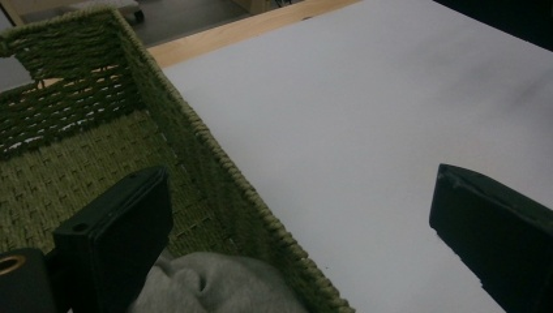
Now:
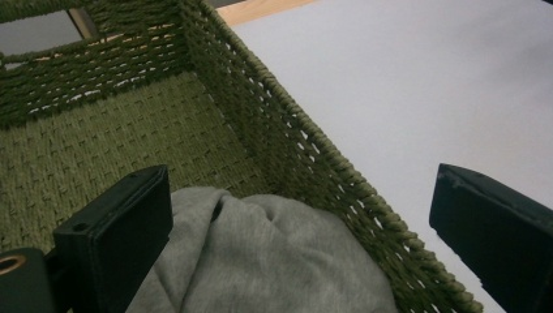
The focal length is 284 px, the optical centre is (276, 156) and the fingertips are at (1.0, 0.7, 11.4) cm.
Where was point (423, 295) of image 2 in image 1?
out of view
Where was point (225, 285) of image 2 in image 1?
out of view
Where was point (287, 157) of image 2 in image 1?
[230, 206]
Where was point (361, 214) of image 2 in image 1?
[297, 276]
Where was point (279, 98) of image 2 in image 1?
[212, 152]
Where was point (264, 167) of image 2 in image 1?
[216, 210]
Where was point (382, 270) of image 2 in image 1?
out of view
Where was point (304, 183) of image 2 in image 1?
[249, 233]
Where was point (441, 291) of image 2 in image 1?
out of view
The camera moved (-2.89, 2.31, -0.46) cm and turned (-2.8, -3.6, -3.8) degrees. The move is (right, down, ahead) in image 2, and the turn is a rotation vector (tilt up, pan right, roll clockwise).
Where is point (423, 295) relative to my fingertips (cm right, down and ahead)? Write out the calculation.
Same point in image 1: out of view, so can't triangulate
Depth ≈ 12.9 cm
Right of the camera = (x - centre x) × depth / focal length = (423 - 276) × 12.9 / 284 = 6.7 cm
Down from the camera = (y - centre y) × depth / focal length = (295 - 156) × 12.9 / 284 = 6.3 cm
From the fingertips = (right, down, depth) - fingertips = (6.7, 6.3, 12.9) - (1.0, 0.7, 11.4) = (5.7, 5.6, 1.5) cm
Between the fingers? no
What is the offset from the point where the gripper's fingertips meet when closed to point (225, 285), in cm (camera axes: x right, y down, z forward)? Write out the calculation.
Same point in image 1: out of view, so can't triangulate
Depth ≈ 12.1 cm
Right of the camera = (x - centre x) × depth / focal length = (225 - 276) × 12.1 / 284 = -2.2 cm
Down from the camera = (y - centre y) × depth / focal length = (285 - 156) × 12.1 / 284 = 5.5 cm
From the fingertips = (right, down, depth) - fingertips = (-2.2, 5.5, 12.1) - (1.0, 0.7, 11.4) = (-3.2, 4.8, 0.7) cm
Between the fingers? no
